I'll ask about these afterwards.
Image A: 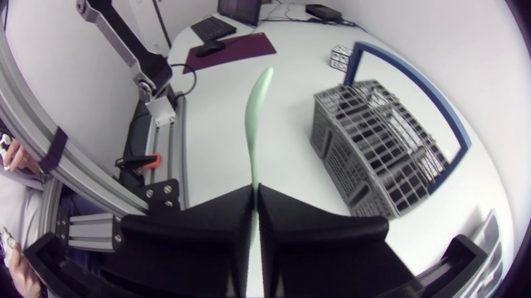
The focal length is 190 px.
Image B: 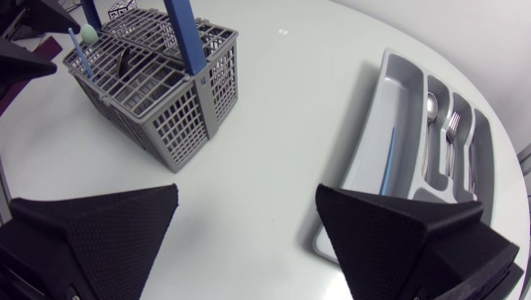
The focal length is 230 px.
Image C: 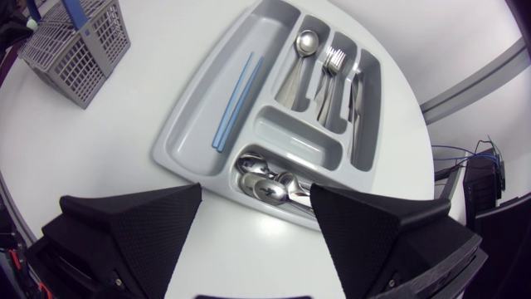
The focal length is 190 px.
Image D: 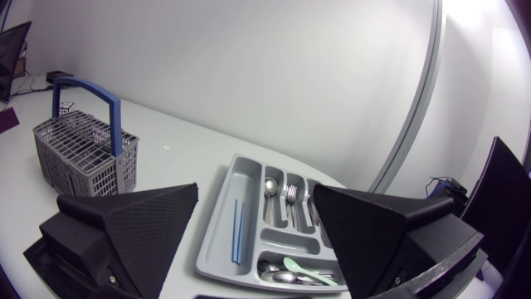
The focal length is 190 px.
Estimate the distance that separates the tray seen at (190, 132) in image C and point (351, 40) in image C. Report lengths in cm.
34.3 cm

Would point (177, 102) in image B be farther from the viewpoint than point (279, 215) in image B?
no

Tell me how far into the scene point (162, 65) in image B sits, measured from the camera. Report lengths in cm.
19.1 cm

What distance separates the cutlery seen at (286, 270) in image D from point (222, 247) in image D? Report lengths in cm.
12.0 cm

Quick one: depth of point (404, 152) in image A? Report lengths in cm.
19.8 cm

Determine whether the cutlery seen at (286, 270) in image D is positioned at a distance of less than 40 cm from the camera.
yes

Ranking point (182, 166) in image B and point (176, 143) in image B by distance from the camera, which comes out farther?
point (182, 166) in image B

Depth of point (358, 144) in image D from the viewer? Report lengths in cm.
81.7 cm

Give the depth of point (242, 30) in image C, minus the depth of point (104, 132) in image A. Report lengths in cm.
-103.2 cm

